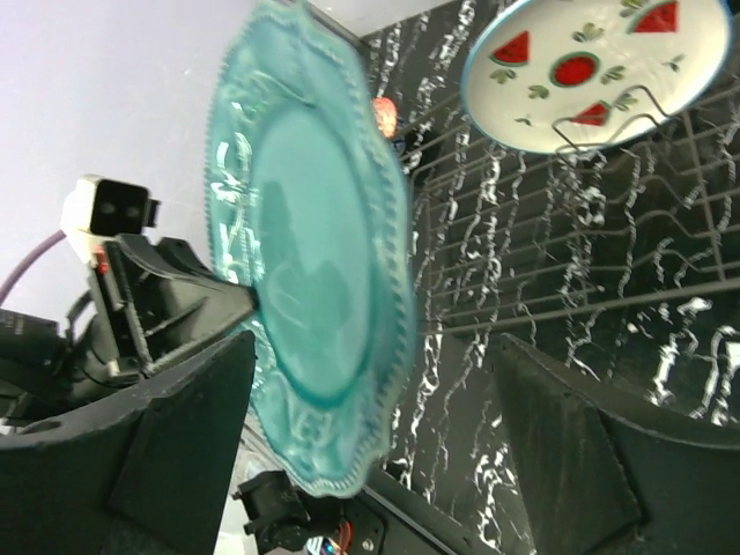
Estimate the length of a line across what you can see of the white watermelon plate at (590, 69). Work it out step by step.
Physical size ≈ 20.4 cm
Edges: (463, 76), (715, 76)
Size in the image = 715 - 463 = 252 px
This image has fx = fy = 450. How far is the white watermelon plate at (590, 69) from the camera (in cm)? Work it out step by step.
Distance from the camera = focal length × physical size / size in the image = 450 × 20.4 / 252 = 36.4 cm
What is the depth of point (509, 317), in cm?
51.6
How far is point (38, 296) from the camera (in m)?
0.637
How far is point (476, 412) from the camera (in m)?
0.519
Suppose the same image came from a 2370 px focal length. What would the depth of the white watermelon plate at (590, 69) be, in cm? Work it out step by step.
Distance from the camera = focal length × physical size / size in the image = 2370 × 20.4 / 252 = 191.9 cm
